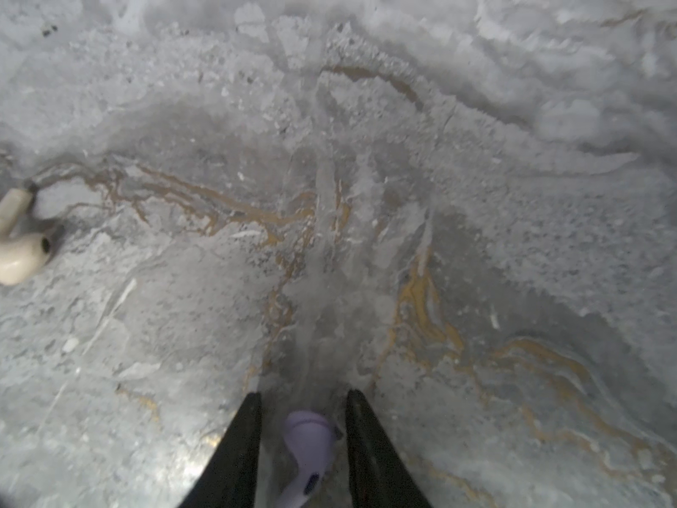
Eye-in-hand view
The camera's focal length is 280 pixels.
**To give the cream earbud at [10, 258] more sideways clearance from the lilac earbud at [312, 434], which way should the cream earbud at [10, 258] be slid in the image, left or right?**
left

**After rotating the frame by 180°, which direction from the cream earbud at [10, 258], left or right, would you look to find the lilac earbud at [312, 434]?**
left

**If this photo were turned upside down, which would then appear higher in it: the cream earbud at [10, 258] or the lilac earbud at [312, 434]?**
the lilac earbud

